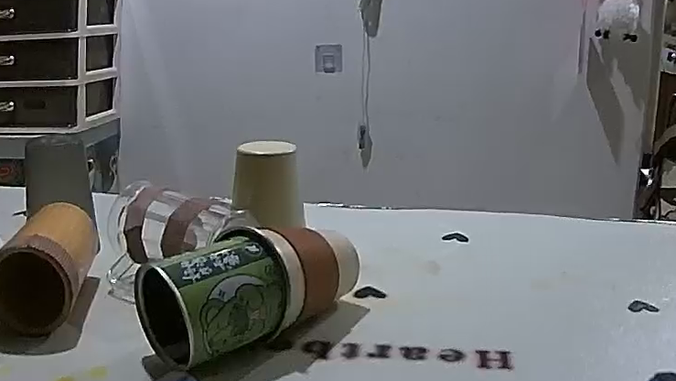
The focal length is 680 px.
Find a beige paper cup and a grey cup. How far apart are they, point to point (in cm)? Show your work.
Beige paper cup: at (266, 182), depth ≈ 60.7 cm
Grey cup: at (58, 170), depth ≈ 58.1 cm
Gap across the image ≈ 20.6 cm
Depth gap = 60.7 - 58.1 = 2.6 cm
Straight-line distance = √(gap across the image² + depth gap²) = √(20.6² + 2.6²) = 20.8 cm
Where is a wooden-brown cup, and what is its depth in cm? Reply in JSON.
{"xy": [38, 279], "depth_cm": 48.1}
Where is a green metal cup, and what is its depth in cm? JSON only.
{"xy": [211, 301], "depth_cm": 41.7}
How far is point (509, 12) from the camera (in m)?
1.343
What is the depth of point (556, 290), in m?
0.601
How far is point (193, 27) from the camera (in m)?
1.362
